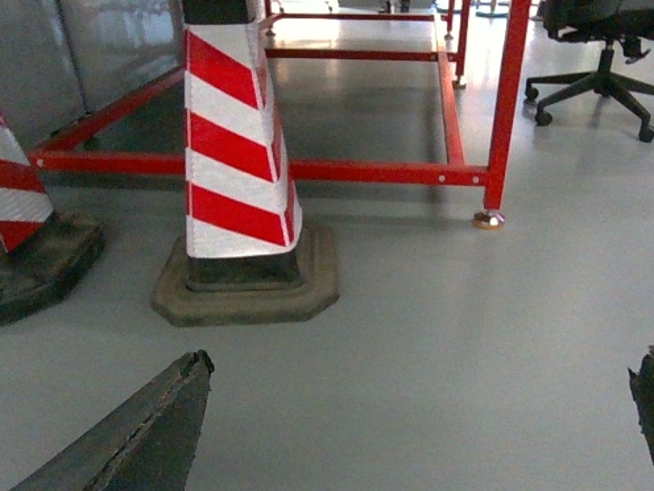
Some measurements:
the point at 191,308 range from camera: 102.6 cm.
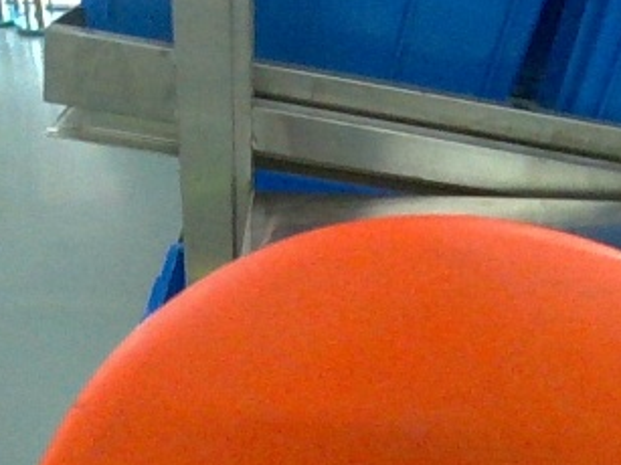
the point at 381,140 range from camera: 75.3 cm.
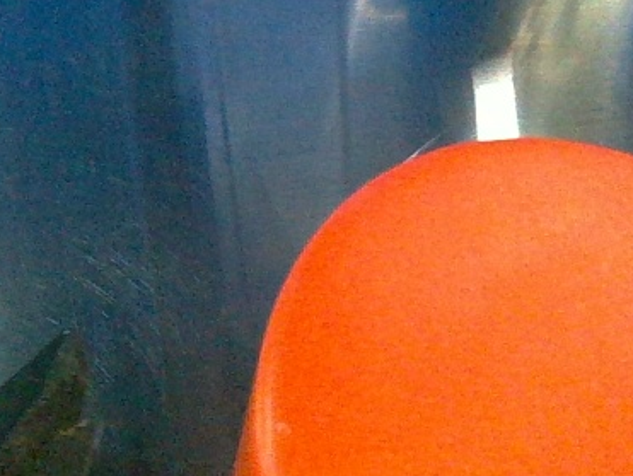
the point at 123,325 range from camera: 12.7 cm.
